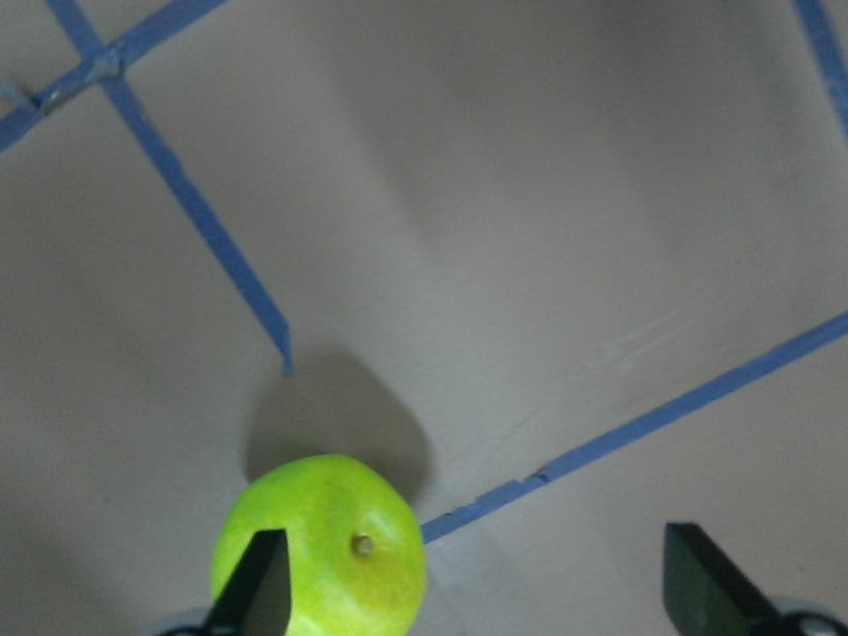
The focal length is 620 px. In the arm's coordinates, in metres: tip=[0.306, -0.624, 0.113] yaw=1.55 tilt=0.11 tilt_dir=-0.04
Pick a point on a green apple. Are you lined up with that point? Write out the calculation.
Green apple: pixel (351, 530)
Spot straight below the gripper: (454, 396)
Gap right in the picture: about -0.040 m
Gap up in the picture: about -0.033 m
Picture right, in the arm's axes = (cos(yaw), sin(yaw)) = (cos(1.55), sin(1.55)) = (0.021, 1.000)
Picture up, in the arm's axes = (-sin(yaw), cos(yaw)) = (-1.000, 0.021)
Move = gap right * picture right + gap up * picture up = -0.040 * (0.021, 1.000) + (-0.033) * (-1.000, 0.021) = (0.032, -0.041) m
Target = tip + move = (0.306, -0.624) + (0.032, -0.041) = (0.338, -0.665) m
Length of the move = sqrt(0.032^2 + (-0.041)^2) = 0.052 m
Lined up (within 0.02 m)? 0.052 >= 0.02, so no
